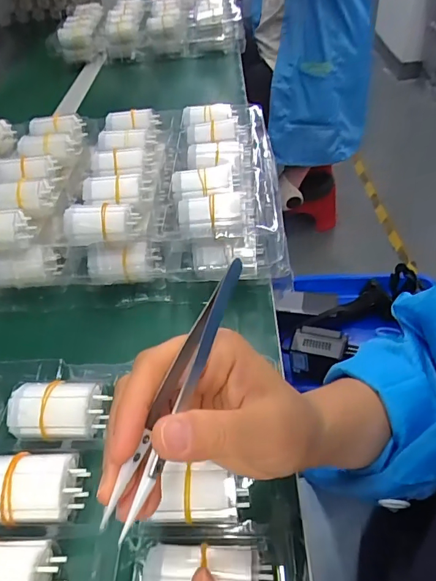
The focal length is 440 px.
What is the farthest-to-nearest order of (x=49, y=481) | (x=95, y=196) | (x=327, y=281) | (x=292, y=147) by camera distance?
(x=292, y=147), (x=327, y=281), (x=95, y=196), (x=49, y=481)

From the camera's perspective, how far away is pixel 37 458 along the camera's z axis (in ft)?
0.896

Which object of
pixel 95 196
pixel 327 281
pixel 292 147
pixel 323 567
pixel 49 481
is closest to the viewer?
pixel 49 481

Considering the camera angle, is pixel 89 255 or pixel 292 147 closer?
pixel 89 255

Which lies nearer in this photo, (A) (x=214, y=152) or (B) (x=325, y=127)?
(A) (x=214, y=152)

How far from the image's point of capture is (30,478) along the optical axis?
26.1 cm

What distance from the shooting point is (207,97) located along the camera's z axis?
1014 mm

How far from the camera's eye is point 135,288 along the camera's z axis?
40.7 centimetres

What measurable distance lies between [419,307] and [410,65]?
2.368 meters

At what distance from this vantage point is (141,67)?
90.5 centimetres

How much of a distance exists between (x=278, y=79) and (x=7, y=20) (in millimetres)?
799

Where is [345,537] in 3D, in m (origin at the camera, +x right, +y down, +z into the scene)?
(0.105, 0.204, 0.363)

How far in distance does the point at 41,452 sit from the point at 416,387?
245mm

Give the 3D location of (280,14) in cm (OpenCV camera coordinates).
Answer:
(19.4, -85.5, 137.7)

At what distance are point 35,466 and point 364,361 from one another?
0.226m

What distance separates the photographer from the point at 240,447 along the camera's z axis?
18.7 centimetres

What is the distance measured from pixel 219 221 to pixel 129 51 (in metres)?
0.694

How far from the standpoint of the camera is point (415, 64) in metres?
2.255

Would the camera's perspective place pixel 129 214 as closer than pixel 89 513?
No

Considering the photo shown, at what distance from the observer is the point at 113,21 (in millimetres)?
891

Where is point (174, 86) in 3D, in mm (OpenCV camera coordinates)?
(-94, -443, 960)

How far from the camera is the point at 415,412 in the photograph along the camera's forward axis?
27.2 centimetres

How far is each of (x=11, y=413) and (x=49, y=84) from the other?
936 millimetres
